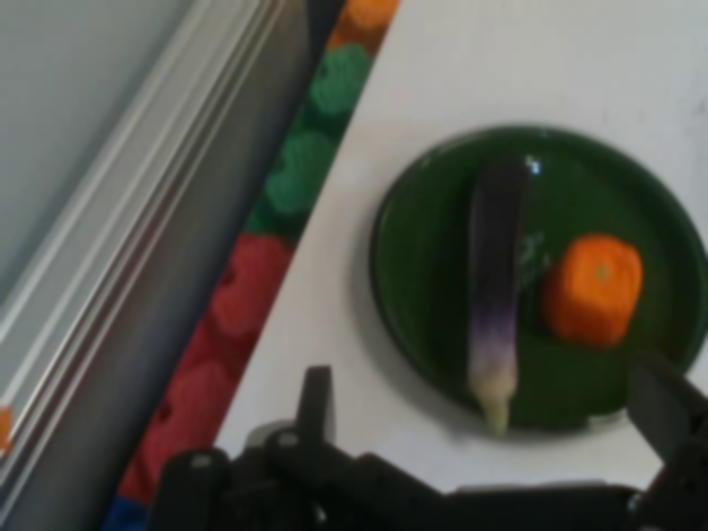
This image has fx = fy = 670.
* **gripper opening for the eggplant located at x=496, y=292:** 3.0 centimeters.
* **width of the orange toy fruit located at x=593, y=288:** 5.8 centimeters.
